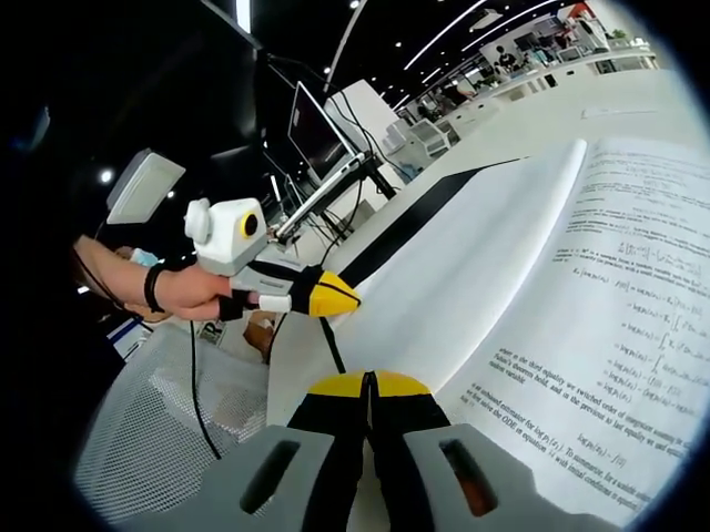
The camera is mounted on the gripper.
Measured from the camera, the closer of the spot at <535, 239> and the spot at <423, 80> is the spot at <535, 239>.
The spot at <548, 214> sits 11.9 cm from the camera.
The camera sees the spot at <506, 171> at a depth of 22.7 cm.
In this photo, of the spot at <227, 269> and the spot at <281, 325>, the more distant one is the spot at <281, 325>.
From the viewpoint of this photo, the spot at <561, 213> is 10.9 cm away.
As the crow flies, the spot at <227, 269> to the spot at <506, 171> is 32.7 cm.
